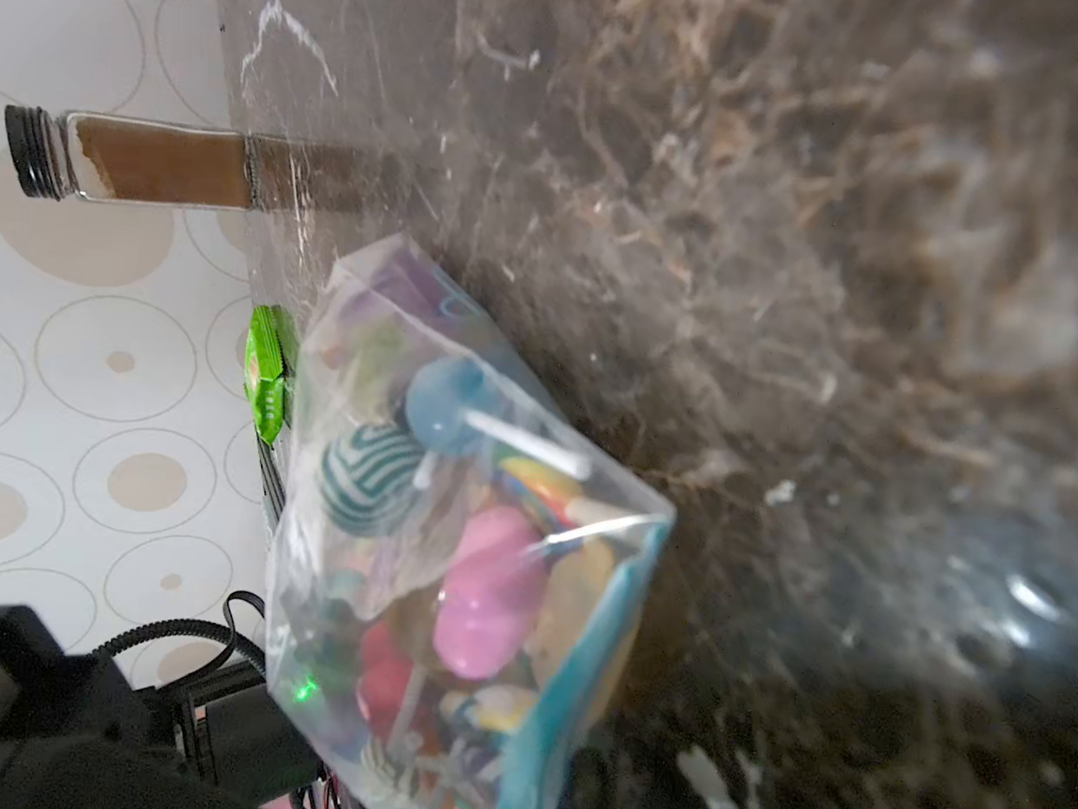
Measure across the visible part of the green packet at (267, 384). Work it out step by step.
Physical size ≈ 9.1 cm
Edges: (263, 440), (273, 305)
Size in the image = √((273 − 263)² + (440 − 305)²) = 135 px
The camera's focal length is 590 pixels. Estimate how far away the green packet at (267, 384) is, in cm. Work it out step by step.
Depth = focal length × physical size ÷ size in the image = 590 × 9.1 ÷ 135 = 39.8 cm
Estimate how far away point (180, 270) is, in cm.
48.7
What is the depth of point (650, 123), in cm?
7.3
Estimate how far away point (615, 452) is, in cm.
9.0
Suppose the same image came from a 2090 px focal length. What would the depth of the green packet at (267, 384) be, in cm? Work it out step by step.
Depth = focal length × physical size ÷ size in the image = 2090 × 9.1 ÷ 135 = 140.9 cm
